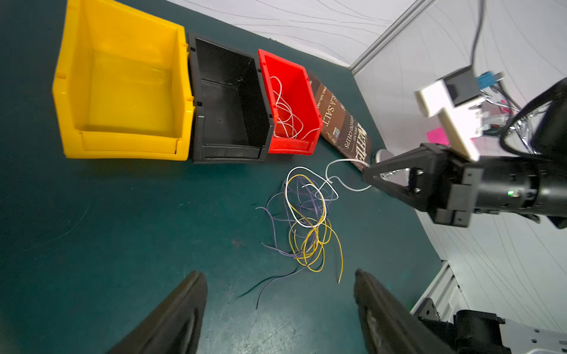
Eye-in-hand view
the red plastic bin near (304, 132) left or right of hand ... Right
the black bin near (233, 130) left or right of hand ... Left
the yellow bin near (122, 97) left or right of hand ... Left
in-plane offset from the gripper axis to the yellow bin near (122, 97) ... Left 22 cm, then up 5 cm
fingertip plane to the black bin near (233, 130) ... 30 cm
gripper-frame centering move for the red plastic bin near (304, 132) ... Right 5 cm, then down 4 cm
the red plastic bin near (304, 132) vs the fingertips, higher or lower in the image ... Higher
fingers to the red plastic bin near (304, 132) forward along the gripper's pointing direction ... 36 cm
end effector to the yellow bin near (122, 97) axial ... 23 cm
